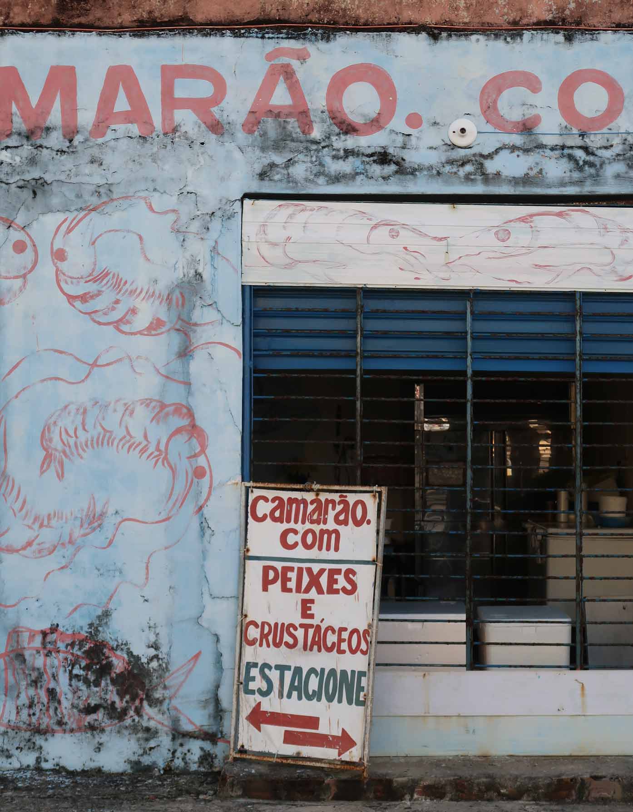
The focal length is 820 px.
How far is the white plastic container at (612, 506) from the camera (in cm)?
660.5
